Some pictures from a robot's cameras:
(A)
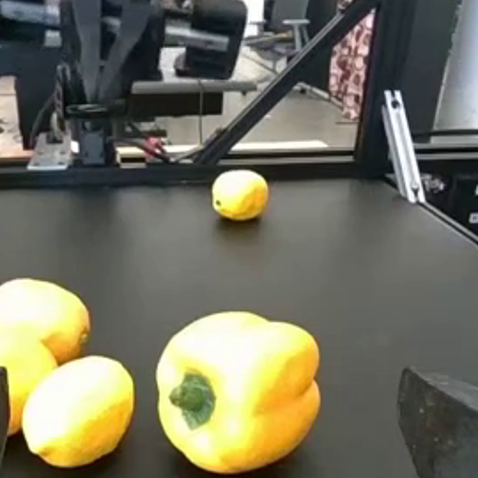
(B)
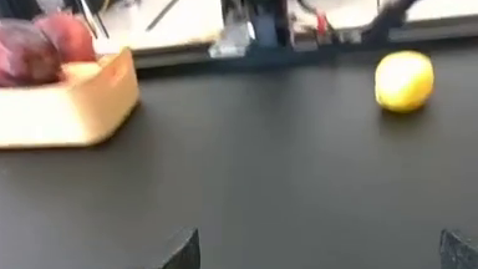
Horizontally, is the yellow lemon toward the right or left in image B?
right
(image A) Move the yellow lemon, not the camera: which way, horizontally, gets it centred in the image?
right
